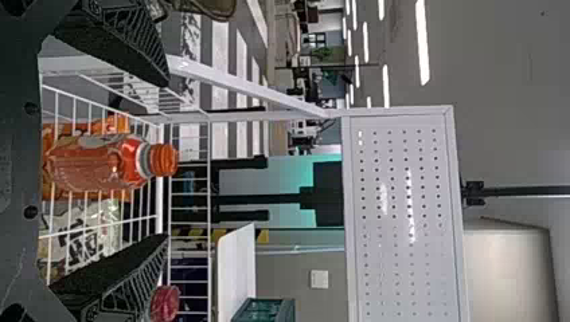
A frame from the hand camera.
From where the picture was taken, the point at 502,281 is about 1.9 m away.
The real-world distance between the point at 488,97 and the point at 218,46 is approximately 2.8 m.
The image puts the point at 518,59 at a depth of 2.2 m.
